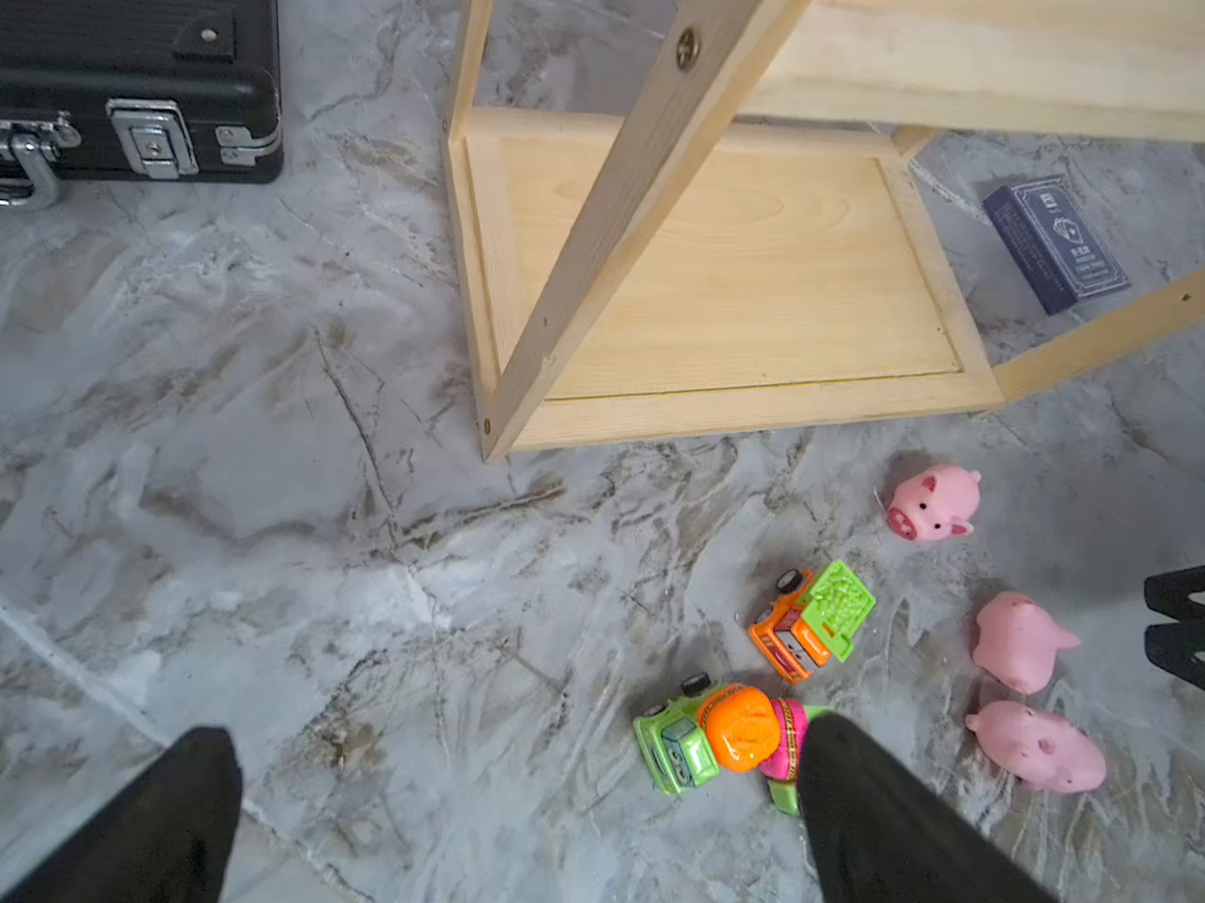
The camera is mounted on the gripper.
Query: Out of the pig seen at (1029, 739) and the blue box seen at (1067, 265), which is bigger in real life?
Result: The blue box.
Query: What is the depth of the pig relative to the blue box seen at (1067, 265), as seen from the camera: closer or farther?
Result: Closer.
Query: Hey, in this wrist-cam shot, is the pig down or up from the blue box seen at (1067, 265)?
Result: Down.
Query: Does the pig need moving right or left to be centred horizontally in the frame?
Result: Left.
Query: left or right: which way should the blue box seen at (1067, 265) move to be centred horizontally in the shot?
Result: Left.
